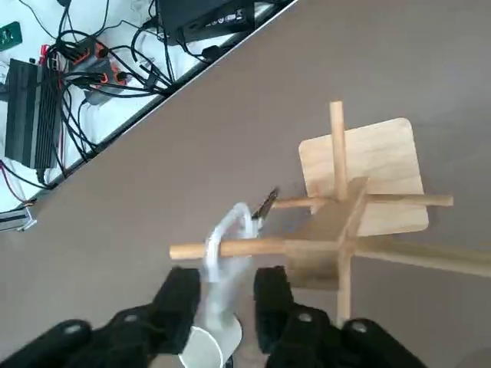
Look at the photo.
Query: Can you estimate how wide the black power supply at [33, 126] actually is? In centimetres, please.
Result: 12.5
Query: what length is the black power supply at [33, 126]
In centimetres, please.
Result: 24.3
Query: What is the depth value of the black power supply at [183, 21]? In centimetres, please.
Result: 48.3
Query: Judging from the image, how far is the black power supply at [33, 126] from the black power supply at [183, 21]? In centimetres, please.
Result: 47.4
